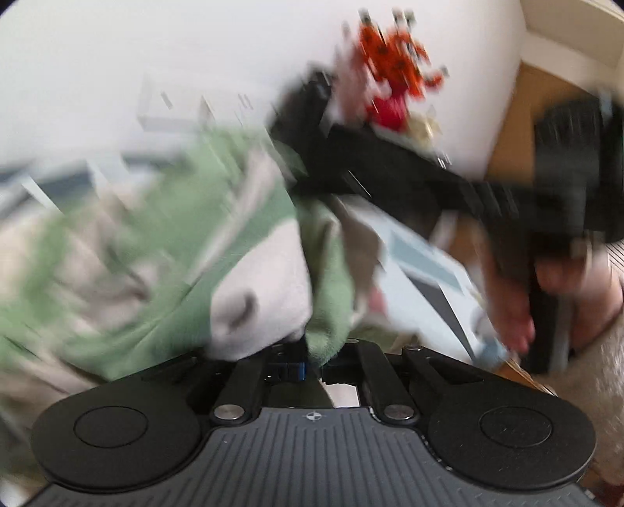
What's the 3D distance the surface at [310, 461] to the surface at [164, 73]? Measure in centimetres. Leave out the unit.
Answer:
56.9
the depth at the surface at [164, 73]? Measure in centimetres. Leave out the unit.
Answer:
39.1
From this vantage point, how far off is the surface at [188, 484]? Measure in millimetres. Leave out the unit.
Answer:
36
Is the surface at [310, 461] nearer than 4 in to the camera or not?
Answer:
yes
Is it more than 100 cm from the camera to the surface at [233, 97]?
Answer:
no
